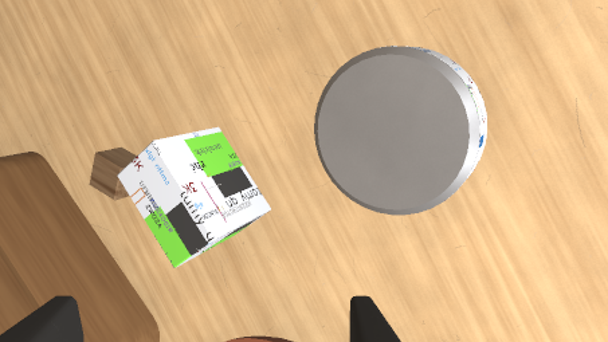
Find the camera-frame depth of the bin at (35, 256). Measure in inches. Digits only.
14.4
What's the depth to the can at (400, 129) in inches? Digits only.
9.8
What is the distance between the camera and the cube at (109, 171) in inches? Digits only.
14.0
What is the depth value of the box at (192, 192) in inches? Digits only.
11.2
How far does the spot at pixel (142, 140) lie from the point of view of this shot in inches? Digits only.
14.6
